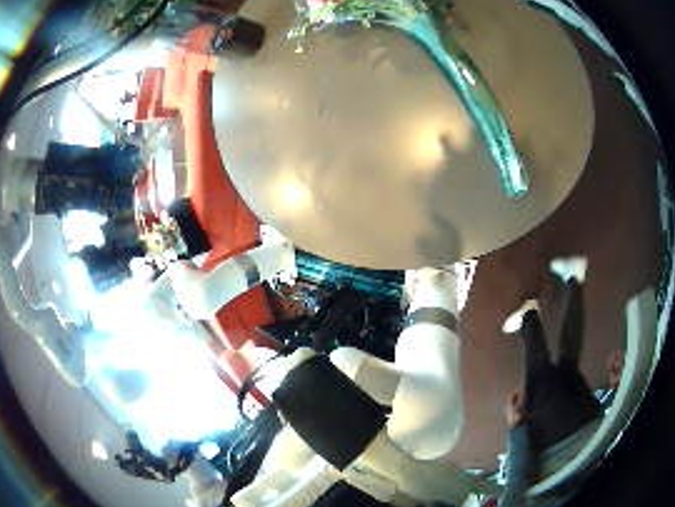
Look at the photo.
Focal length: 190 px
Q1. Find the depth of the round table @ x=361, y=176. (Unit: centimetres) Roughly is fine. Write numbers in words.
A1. thirty centimetres

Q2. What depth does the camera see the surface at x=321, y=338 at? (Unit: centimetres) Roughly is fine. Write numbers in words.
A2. thirty-eight centimetres

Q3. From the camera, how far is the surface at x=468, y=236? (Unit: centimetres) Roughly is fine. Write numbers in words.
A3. twenty-five centimetres

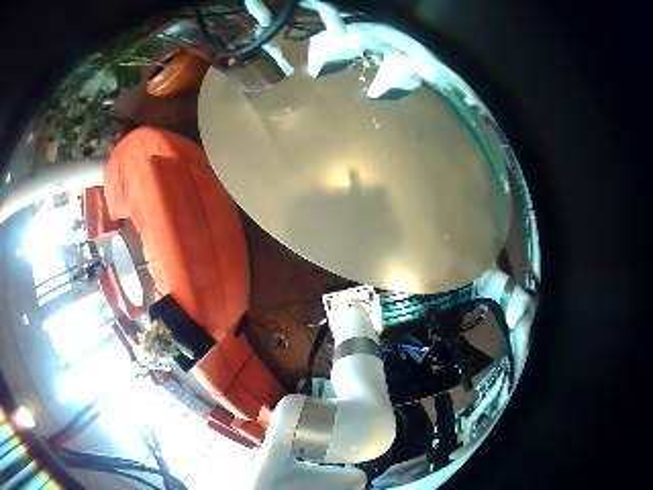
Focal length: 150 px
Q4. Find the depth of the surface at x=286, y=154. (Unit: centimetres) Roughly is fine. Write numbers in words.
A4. twenty-three centimetres

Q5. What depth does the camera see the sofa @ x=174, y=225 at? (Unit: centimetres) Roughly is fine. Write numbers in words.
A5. fifty-nine centimetres

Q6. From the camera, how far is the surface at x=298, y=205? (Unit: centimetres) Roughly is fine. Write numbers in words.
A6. twenty-five centimetres

